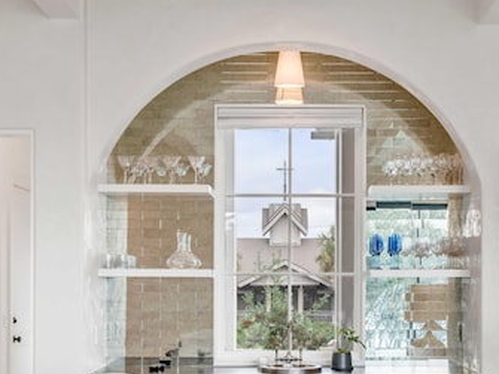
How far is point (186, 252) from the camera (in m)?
4.777
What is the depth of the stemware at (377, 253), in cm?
477.0
